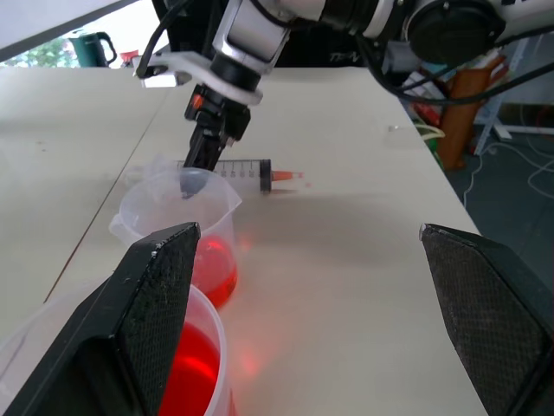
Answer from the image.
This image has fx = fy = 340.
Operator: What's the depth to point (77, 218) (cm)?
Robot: 33.3 cm
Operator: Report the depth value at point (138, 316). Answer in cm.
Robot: 6.2 cm
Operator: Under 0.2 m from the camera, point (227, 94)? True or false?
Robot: false
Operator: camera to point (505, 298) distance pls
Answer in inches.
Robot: 2.5 in
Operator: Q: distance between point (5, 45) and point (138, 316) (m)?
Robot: 1.117 m
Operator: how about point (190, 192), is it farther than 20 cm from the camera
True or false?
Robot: true
